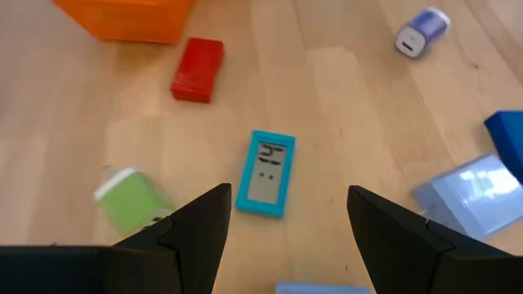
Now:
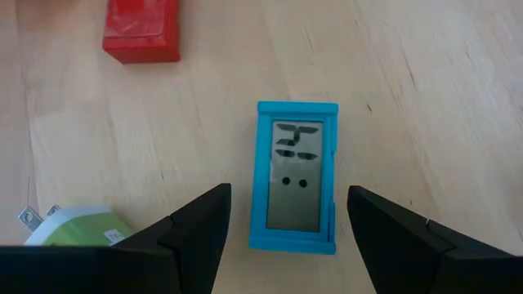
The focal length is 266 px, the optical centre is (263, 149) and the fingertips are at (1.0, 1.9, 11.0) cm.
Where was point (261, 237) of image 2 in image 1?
[243, 203]
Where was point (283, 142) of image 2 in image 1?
[263, 153]
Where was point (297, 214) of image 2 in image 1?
[265, 193]
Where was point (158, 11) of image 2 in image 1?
[204, 74]
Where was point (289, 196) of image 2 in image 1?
[262, 183]
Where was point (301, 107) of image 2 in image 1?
[276, 136]
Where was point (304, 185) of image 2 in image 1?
[271, 178]
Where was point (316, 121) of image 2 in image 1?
[283, 145]
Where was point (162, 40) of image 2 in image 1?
[204, 90]
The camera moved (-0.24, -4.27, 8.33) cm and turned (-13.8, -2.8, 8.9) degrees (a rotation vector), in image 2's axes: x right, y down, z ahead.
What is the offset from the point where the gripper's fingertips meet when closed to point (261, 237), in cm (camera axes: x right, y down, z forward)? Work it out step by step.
Match in image 1: (243, 203)
Lens distortion: small
Without the rotation = (243, 203) rotated by (13.8, 2.8, -8.9) degrees = (260, 140)
Disparity in y = 140 − 237 = -97 px
Pixels from centre = 140 − 149 = -9 px
Depth = (focal length × move down − pixels from centre × move ahead) / disparity = (266 × (-4.27) − (-9) × 8.33) / (-97) = (-1135.82 − (-74.97)) / (-97) = -1060.85 / (-97) = 10.9 cm
Right of the camera = (x − centre x) × depth / focal length = (261 − 263) × 10.9 / 266 = -0.1 cm
Down from the camera = (y − centre y) × depth / focal length = (237 − 149) × 10.9 / 266 = 3.6 cm
Offset = (right, down, depth) − fingertips = (-0.1, 3.6, 10.9) − (1.0, 1.9, 11.0) = (-1.1, 1.7, -0.1) cm
Between the fingers? maybe
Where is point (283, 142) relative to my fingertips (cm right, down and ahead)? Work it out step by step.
Match in image 1: (263, 153)
Lens distortion: small
Without the rotation = (263, 153) rotated by (13.8, 2.8, -8.9) degrees = (272, 87)
Disparity in y = 87 − 142 = -55 px
Pixels from centre = 87 − 149 = -62 px
Depth = (focal length × move down − pixels from centre × move ahead) / disparity = (266 × (-4.27) − (-62) × 8.33) / (-55) = (-1135.82 − (-516.46)) / (-55) = -619.36 / (-55) = 11.3 cm
Right of the camera = (x − centre x) × depth / focal length = (283 − 263) × 11.3 / 266 = 0.8 cm
Down from the camera = (y − centre y) × depth / focal length = (142 − 149) × 11.3 / 266 = -0.3 cm
Offset = (right, down, depth) − fingertips = (0.8, -0.3, 11.3) − (1.0, 1.9, 11.0) = (-0.2, -2.2, 0.3) cm
Between the fingers? no
